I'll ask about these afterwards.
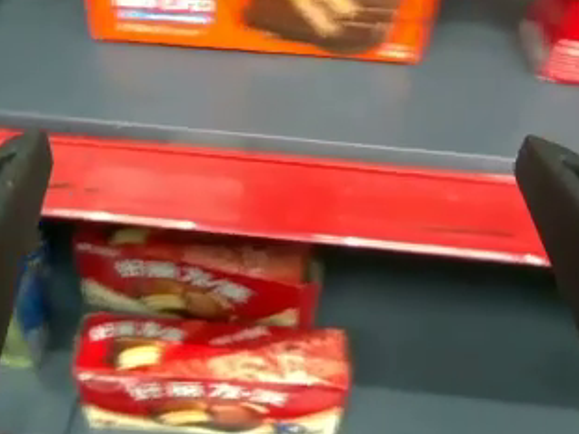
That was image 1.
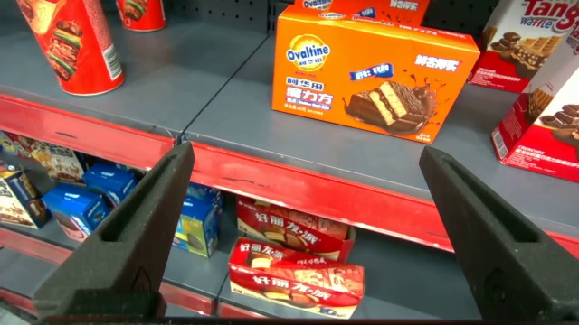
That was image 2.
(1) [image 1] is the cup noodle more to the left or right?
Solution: left
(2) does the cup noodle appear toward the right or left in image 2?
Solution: right
